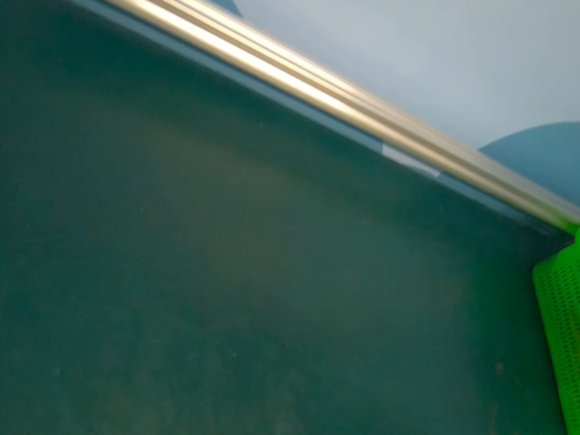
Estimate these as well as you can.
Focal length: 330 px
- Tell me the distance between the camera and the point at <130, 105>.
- Around 374mm.
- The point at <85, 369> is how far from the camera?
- Around 249mm.
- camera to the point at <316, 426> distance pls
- Around 334mm.
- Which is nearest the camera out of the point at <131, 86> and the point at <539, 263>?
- The point at <131, 86>.
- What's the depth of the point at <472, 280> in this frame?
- Around 569mm.
